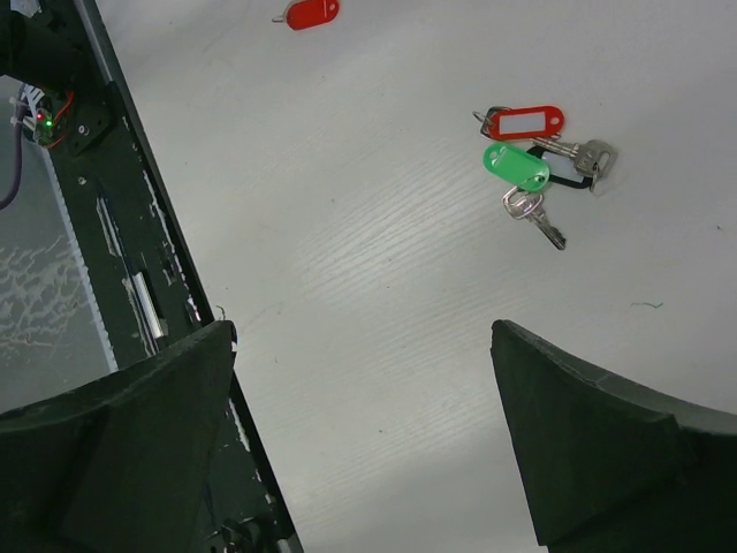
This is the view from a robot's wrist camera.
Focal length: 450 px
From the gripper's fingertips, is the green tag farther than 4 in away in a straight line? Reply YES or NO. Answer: YES
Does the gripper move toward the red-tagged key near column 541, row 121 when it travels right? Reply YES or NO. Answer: YES
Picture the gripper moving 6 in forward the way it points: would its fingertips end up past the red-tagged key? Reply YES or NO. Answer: NO
